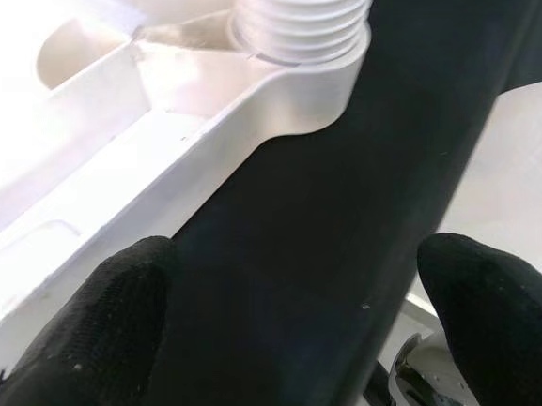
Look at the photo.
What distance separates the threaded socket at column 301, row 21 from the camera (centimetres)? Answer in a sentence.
The threaded socket at column 301, row 21 has a depth from the camera of 14.7 cm.
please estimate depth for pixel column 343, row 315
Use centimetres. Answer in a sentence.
From the viewpoint of this photo, pixel column 343, row 315 is 14.3 cm away.
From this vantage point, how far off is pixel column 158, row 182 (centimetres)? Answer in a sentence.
From the lens, pixel column 158, row 182 is about 12.7 cm away.
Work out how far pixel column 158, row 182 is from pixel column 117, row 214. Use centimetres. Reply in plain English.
Straight-line distance, pixel column 158, row 182 to pixel column 117, row 214: 2.0 cm.
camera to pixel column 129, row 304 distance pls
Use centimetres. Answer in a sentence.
Relative to the camera, pixel column 129, row 304 sits at a depth of 7.2 cm.
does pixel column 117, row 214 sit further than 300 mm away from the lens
No
